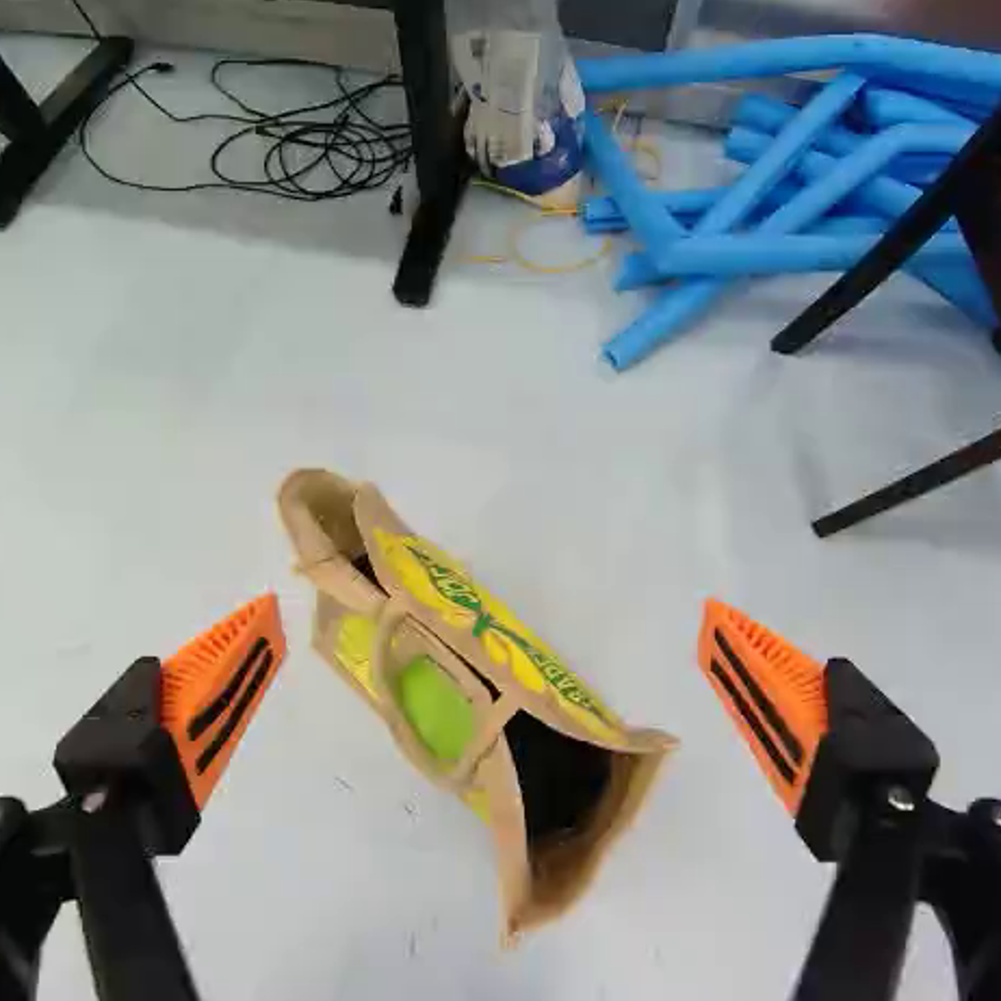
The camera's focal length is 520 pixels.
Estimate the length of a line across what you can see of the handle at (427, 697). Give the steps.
Real span ~ 15.7 cm
Edge pixels: (373, 646), (485, 751)
Apparent span = sqrt((485 - 373)**2 + (751 - 646)**2) = 154 px
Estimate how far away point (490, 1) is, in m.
0.818
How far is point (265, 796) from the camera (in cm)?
71.5
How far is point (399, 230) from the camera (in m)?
1.038
